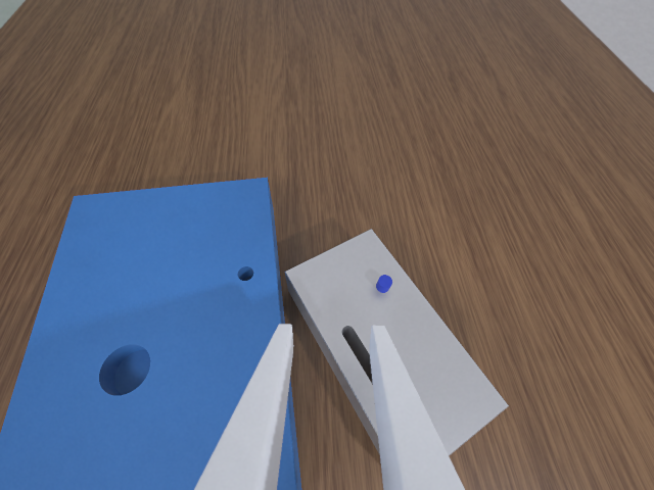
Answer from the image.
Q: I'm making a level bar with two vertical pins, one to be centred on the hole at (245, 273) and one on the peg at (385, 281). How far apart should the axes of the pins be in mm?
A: 85
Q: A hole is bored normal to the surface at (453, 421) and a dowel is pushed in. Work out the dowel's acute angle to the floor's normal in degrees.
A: 0
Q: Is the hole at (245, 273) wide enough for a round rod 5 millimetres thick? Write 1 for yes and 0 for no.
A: 1
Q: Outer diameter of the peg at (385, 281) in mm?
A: 9
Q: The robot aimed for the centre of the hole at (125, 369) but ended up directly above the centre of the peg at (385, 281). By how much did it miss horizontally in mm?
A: 147
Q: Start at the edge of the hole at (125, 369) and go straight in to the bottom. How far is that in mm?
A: 14
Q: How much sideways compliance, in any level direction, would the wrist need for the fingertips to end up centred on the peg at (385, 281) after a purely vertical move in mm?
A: 53
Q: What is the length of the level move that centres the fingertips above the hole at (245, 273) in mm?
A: 67
